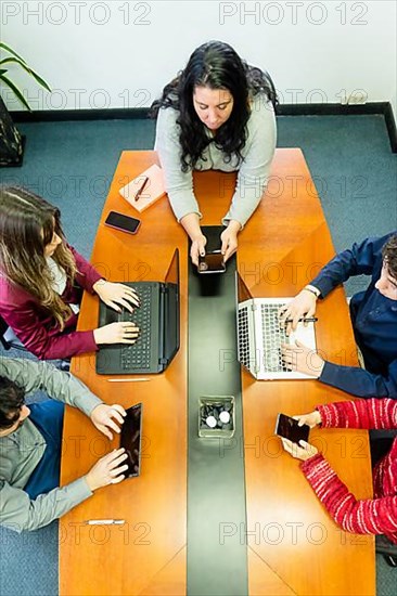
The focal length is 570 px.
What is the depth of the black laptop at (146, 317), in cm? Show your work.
Opposite edges: (137, 282), (137, 375)
Physical size ≈ 26.9 cm
Size in the image = 375 - 282 = 93 px
Distance from the camera = focal length * physical size / size in the image = 570 * 26.9 / 93 = 164.9 cm
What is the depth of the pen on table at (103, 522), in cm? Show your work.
Opposite edges: (86, 522), (125, 522)
Physical size ≈ 9.8 cm
Size in the image = 125 - 86 = 39 px
Distance from the camera = focal length * physical size / size in the image = 570 * 9.8 / 39 = 143.2 cm
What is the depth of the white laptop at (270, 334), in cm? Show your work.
Opposite edges: (276, 297), (276, 380)
Physical size ≈ 23.7 cm
Size in the image = 380 - 297 = 83 px
Distance from the camera = focal length * physical size / size in the image = 570 * 23.7 / 83 = 162.8 cm
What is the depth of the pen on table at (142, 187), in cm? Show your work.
Opposite edges: (147, 176), (135, 201)
Physical size ≈ 9.1 cm
Size in the image = sqrt((147 - 135)^2 + (201 - 176)^2) = 28 px
Distance from the camera = focal length * physical size / size in the image = 570 * 9.1 / 28 = 185.2 cm
